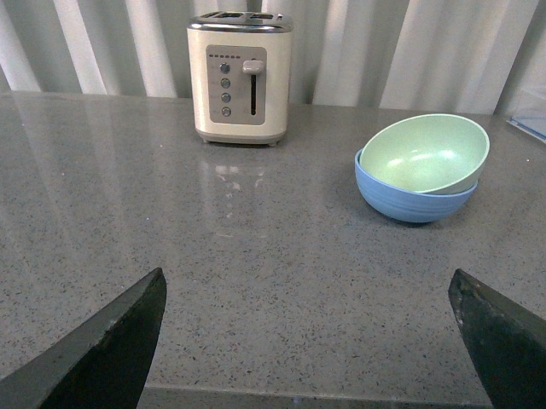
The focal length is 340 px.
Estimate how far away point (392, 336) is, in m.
0.262
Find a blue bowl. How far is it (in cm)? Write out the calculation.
Pixel: (403, 204)
Edge pixels: (356, 178), (459, 206)
Span in pixels = √((459 - 356)² + (206 - 178)²) = 107 px
Real span ≈ 11.4 cm
Distance from the camera = focal length · real span / span in pixels = 340 · 11.4 / 107 = 36.2 cm
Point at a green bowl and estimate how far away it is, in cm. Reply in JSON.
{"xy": [432, 153], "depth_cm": 42.7}
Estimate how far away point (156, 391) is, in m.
0.222
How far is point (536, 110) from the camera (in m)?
0.760
